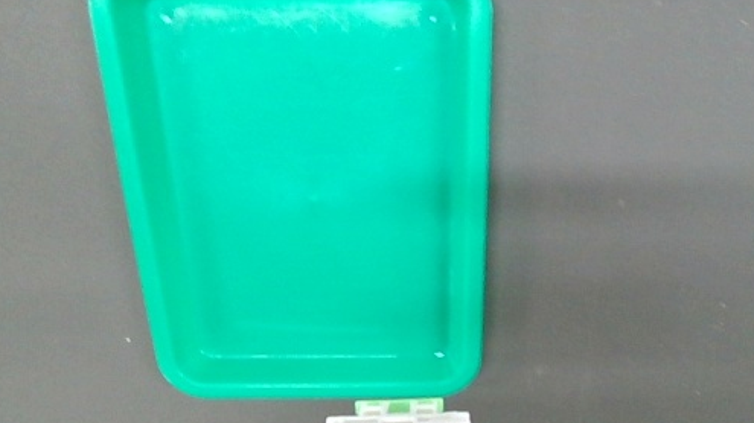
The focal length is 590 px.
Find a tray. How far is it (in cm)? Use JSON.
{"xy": [297, 96], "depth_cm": 43.1}
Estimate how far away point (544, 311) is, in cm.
50.0
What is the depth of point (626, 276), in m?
0.49
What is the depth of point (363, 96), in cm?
43.2
